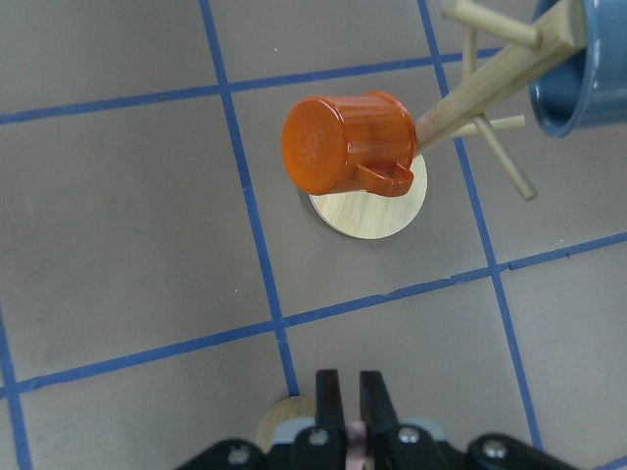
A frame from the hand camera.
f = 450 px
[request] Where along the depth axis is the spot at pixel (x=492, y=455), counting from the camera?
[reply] Roughly 10.3 centimetres
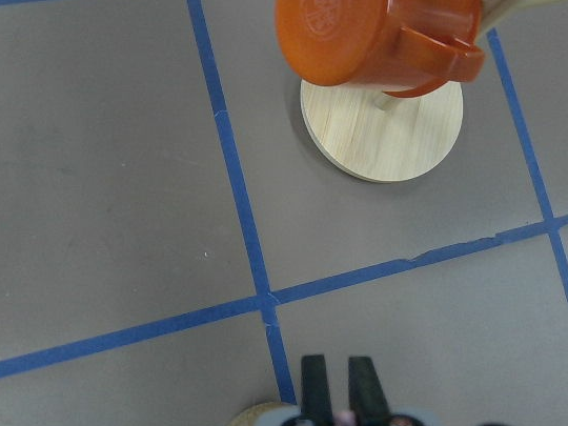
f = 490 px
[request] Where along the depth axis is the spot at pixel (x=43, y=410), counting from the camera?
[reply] Roughly 30.5 centimetres
